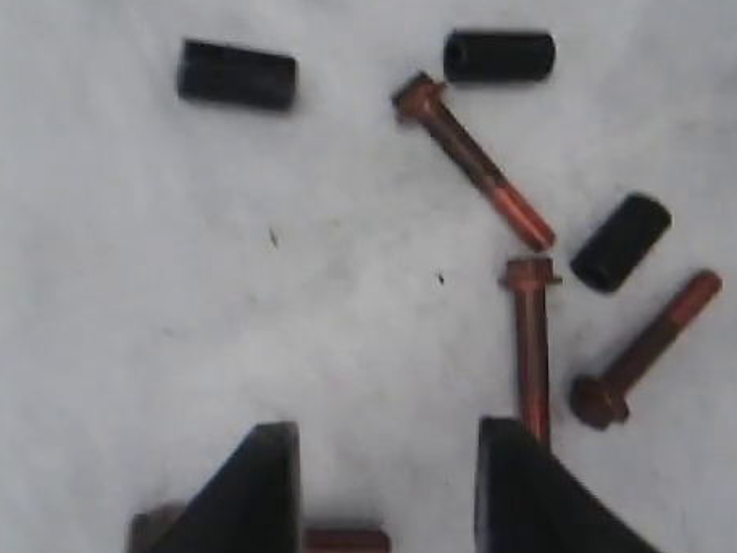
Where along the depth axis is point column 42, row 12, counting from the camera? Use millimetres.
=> Point column 42, row 12 sits about 231 mm away.
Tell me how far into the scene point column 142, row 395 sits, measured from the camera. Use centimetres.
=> About 22.7 cm.
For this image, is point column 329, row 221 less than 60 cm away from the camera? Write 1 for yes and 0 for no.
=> 1
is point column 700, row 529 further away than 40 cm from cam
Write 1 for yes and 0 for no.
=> 0
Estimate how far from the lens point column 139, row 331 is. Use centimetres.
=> 22.8 cm.
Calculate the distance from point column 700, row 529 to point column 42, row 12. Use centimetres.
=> It's about 26.4 cm.
